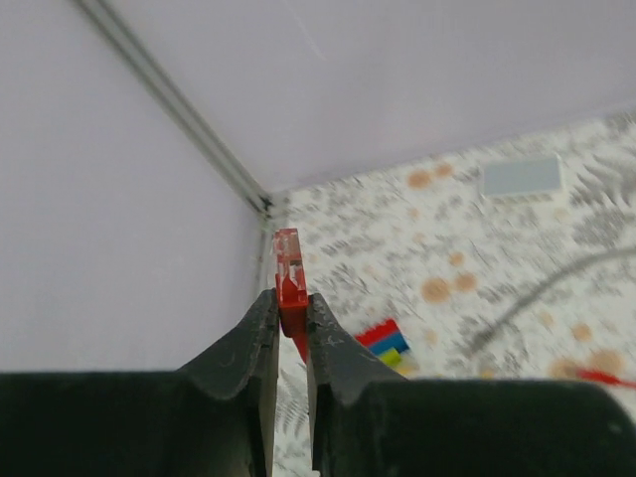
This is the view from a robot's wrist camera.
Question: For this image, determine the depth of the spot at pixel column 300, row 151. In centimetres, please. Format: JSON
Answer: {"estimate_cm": 74.3}

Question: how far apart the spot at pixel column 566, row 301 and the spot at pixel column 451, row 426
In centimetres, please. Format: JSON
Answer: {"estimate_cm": 57.9}

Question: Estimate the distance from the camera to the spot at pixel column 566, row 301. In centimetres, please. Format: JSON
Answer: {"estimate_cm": 52.8}

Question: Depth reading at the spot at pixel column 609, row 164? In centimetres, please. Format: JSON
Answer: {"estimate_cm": 60.0}

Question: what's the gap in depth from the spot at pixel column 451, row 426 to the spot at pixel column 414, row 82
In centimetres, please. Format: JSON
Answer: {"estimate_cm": 58.1}

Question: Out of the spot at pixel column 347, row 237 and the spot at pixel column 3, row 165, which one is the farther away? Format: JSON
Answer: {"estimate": "spot at pixel column 347, row 237"}

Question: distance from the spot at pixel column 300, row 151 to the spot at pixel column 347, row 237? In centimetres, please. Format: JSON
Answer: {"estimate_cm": 17.2}

